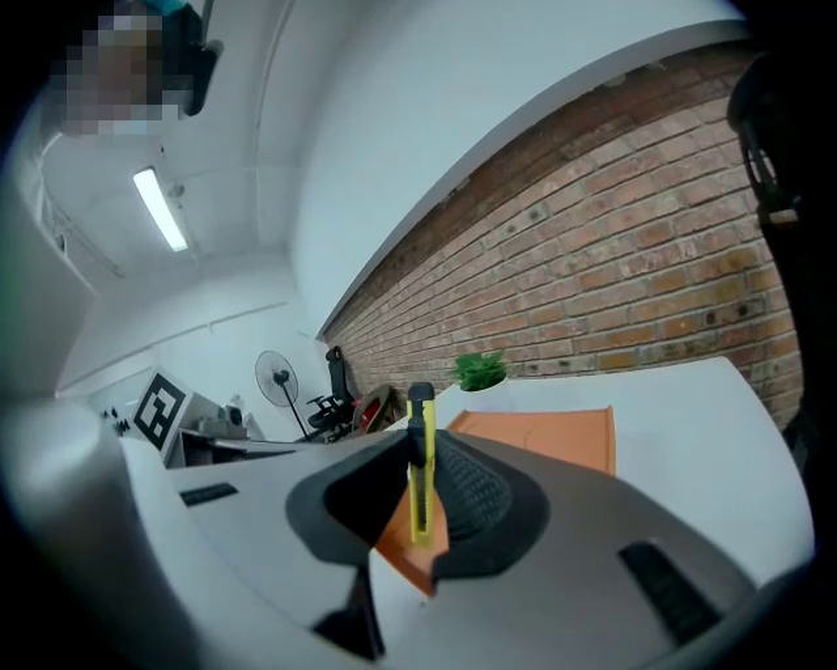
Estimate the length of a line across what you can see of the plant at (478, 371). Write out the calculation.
Actual size: about 11.4 cm
Endpoints: (453, 373), (505, 370)
Size in the image = sqrt((505 - 453)^2 + (373 - 370)^2) = 52 px
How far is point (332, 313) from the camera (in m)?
1.825
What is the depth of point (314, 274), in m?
1.863
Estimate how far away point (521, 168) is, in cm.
46.3
